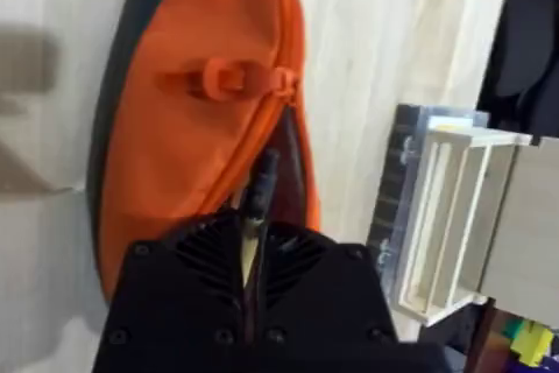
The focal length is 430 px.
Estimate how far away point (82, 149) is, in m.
0.23
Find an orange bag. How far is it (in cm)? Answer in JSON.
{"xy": [212, 92], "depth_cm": 18.0}
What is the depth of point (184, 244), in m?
0.17
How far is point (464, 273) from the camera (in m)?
0.48
